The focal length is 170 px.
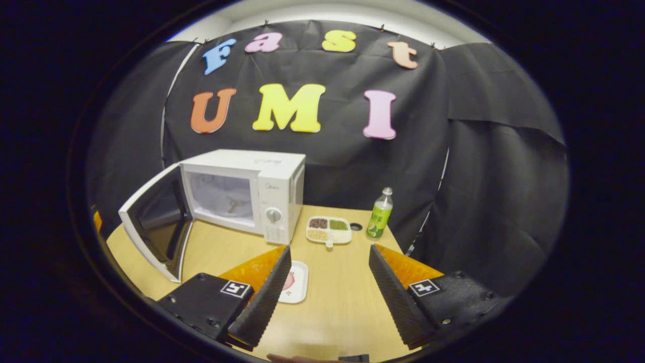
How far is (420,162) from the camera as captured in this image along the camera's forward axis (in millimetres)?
716

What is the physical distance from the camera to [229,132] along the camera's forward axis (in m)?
0.675

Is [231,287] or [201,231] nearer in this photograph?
[231,287]

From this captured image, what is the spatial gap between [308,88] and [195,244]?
2.784ft

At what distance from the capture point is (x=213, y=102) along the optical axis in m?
0.601

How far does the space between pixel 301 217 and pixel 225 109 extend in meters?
0.726

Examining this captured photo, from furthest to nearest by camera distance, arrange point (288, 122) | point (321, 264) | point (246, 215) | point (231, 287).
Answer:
point (288, 122)
point (246, 215)
point (321, 264)
point (231, 287)

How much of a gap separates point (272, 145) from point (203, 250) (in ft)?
1.926

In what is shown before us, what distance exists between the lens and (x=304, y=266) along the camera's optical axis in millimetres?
365

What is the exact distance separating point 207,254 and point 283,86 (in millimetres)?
829

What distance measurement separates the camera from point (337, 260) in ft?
1.371

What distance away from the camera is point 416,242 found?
2.977ft

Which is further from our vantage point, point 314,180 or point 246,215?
point 314,180

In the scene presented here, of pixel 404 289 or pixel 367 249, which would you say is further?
pixel 367 249

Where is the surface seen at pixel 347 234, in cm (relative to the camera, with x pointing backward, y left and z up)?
(-53.3, -7.9, -19.6)

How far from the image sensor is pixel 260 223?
0.445 metres

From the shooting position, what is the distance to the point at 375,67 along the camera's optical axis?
0.556m

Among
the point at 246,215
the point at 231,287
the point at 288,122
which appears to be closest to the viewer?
the point at 231,287

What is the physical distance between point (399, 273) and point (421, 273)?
0.017 m

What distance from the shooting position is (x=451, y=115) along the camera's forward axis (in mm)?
584

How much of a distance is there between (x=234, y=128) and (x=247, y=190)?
0.418 metres

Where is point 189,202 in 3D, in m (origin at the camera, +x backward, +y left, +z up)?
(-0.435, 0.501, -0.074)

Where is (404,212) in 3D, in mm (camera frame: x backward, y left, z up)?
(-823, -454, -178)
